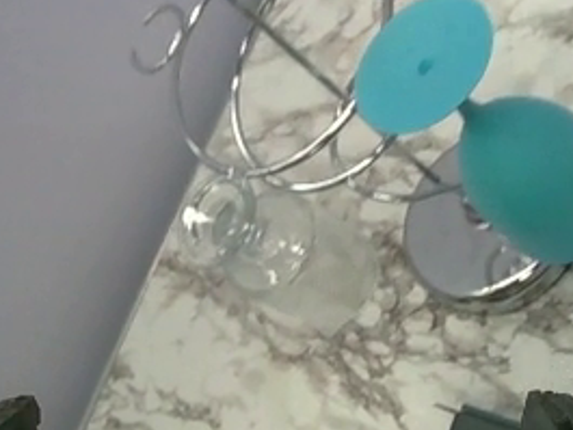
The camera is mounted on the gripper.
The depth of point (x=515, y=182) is 455 mm.
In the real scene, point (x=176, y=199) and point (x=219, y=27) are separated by 195 mm, point to point.
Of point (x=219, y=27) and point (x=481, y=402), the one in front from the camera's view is point (x=481, y=402).
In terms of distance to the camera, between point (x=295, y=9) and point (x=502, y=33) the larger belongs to point (x=295, y=9).
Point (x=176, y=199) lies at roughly 954 mm from the camera.
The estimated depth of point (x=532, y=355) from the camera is 569 mm.
